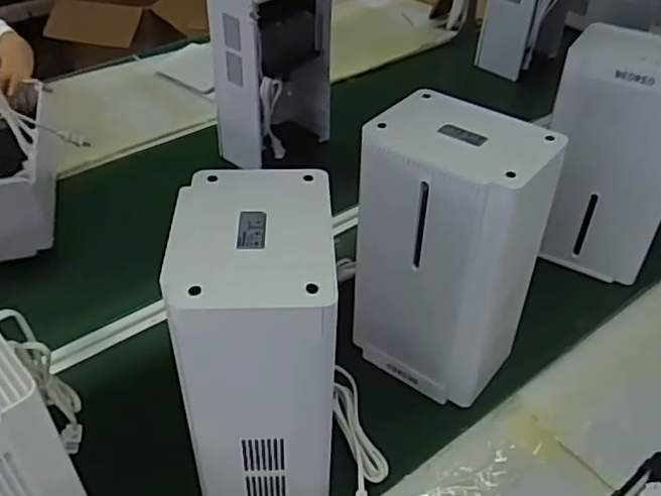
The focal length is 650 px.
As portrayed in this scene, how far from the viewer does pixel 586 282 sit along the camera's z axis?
3.448 feet

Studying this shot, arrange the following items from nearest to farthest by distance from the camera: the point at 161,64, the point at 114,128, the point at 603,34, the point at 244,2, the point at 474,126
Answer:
1. the point at 474,126
2. the point at 603,34
3. the point at 244,2
4. the point at 114,128
5. the point at 161,64

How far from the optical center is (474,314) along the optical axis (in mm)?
738

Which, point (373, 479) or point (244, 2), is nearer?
point (373, 479)

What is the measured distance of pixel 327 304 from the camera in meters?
0.512

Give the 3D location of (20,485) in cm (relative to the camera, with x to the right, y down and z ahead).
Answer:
(-21.9, 16.8, 45.8)

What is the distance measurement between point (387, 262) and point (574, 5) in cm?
125.3

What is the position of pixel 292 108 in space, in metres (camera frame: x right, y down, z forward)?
(-0.080, -0.297, 1.376)

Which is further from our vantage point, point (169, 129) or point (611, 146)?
point (169, 129)

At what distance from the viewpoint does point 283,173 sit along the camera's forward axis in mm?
638

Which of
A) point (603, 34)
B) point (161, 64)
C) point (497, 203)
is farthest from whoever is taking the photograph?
point (161, 64)

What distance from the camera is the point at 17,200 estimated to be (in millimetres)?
974

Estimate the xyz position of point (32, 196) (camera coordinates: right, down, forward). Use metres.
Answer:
(-0.452, -0.079, 0.982)

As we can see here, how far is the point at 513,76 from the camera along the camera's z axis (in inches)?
59.99

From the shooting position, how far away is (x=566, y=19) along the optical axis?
5.386 feet

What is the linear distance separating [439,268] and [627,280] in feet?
1.519

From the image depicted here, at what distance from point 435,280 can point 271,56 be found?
1.919 feet

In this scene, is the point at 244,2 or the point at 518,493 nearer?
the point at 518,493

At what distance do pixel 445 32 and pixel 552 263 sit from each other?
909 millimetres

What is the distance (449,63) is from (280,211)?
123.7 centimetres

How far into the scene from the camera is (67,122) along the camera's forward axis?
4.347 feet

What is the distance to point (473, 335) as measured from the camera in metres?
0.758

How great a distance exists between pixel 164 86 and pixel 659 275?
108.1 cm
